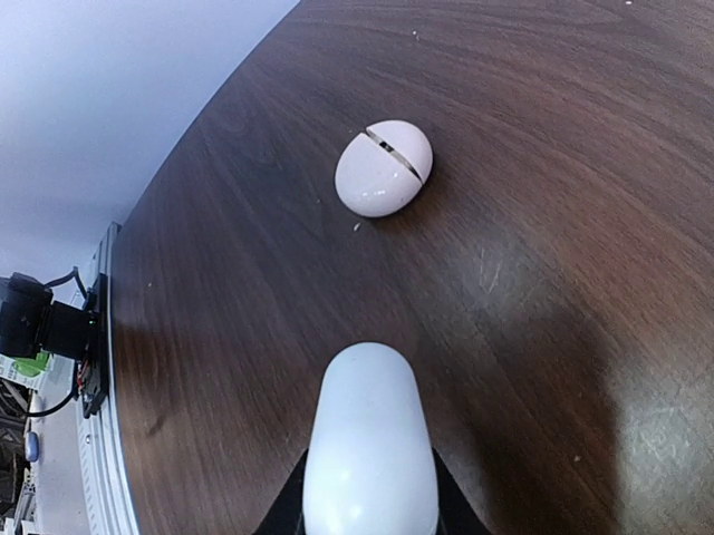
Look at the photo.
<question>distance camera the oval case at x=385, y=167
(in inches) No need to be exact. Tell me briefly.</question>
<answer>Maybe 7 in.</answer>
<question>How far is the white rounded case at x=368, y=428 from me, looking through this camera? (in inches) No need to be exact. Tell me briefly.</question>
<answer>Looks like 3 in.</answer>
<question>Verify: the spot at x=228, y=448 has smaller depth from the camera than the spot at x=354, y=108. Write 1 for yes and 0 for no.</question>
<answer>1</answer>
<question>Let me know the depth of the spot at x=617, y=343. (in inches) No need to be exact. Tell me briefly.</question>
<answer>I'd estimate 4 in.</answer>
